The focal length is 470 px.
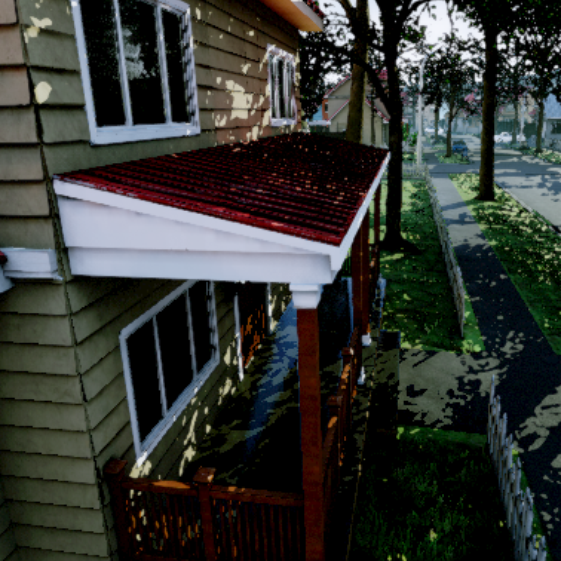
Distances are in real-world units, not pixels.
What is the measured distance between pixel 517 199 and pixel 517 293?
1432cm

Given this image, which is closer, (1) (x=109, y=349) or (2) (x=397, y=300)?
(1) (x=109, y=349)

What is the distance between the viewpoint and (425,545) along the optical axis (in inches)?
196

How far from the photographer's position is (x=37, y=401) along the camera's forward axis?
165 inches

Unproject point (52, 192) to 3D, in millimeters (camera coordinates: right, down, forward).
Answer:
(-1572, -643, 3529)

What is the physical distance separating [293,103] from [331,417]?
7.21 m

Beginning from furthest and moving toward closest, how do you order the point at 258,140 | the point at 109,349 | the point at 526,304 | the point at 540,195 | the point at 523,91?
the point at 523,91, the point at 540,195, the point at 526,304, the point at 258,140, the point at 109,349

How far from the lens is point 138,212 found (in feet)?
11.2

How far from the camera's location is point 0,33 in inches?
126

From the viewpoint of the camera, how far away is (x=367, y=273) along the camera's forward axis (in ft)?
25.8

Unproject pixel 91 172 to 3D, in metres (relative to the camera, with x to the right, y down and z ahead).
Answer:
(-1.39, -0.83, 3.71)

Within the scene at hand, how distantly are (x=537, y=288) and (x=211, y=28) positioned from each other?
1000cm

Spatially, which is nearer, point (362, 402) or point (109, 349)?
point (109, 349)

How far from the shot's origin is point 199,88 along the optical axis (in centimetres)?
561

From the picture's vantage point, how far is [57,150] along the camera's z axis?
11.6 feet

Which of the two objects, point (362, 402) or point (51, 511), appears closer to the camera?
point (51, 511)

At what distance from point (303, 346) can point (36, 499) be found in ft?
9.21

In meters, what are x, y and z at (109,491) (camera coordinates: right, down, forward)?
(-1.42, 1.77, 4.46)

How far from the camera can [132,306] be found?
4610 mm

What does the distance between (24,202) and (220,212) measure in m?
1.42

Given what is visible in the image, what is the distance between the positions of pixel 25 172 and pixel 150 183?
805 millimetres

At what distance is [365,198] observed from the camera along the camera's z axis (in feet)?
16.0

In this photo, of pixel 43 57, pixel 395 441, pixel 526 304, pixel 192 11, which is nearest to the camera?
pixel 43 57
